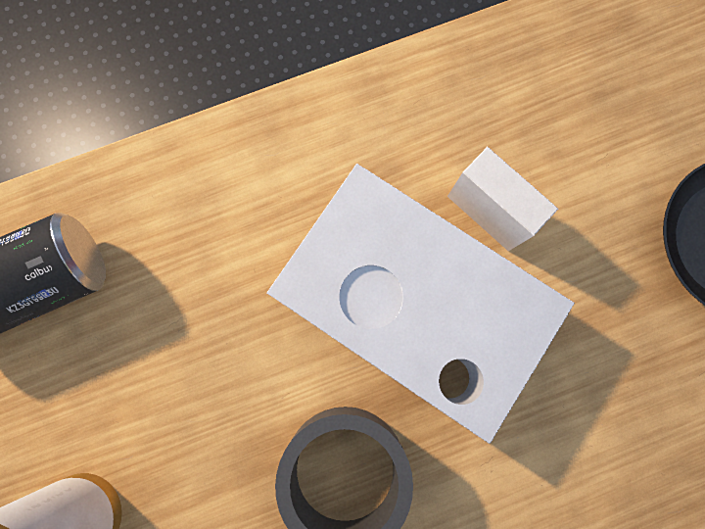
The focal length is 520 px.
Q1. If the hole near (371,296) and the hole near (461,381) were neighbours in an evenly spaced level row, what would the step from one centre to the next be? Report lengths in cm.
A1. 8.9 cm

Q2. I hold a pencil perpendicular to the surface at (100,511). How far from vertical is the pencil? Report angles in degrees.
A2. 90°

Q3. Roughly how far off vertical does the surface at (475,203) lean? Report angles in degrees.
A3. 0°

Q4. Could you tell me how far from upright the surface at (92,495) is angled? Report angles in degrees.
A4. 0°

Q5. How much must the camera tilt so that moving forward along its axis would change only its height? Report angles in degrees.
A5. 9°

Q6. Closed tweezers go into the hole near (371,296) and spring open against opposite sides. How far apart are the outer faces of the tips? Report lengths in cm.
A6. 4.7 cm

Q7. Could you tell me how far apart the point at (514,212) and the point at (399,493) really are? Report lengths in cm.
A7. 21.5 cm

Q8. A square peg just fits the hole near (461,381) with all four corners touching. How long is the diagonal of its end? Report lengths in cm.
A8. 3.2 cm

